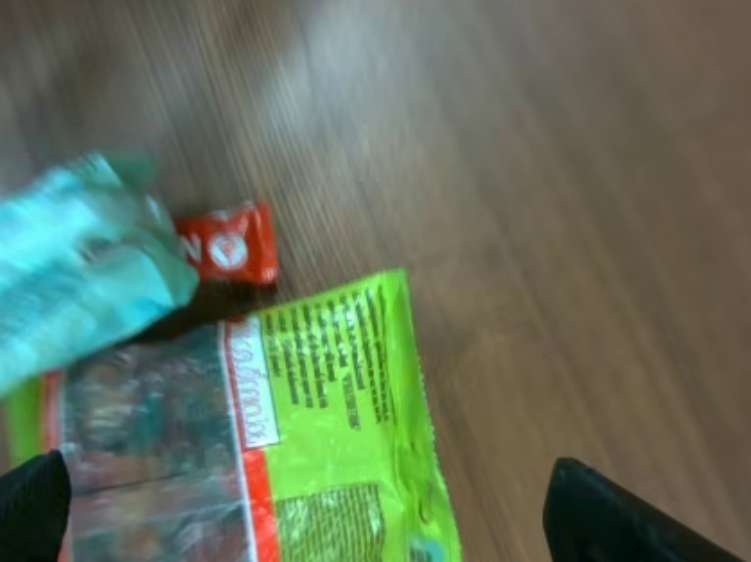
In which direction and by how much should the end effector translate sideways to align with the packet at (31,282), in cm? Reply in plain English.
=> Maybe 10 centimeters left.
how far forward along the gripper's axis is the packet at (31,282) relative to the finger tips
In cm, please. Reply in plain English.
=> 11 centimeters or so.
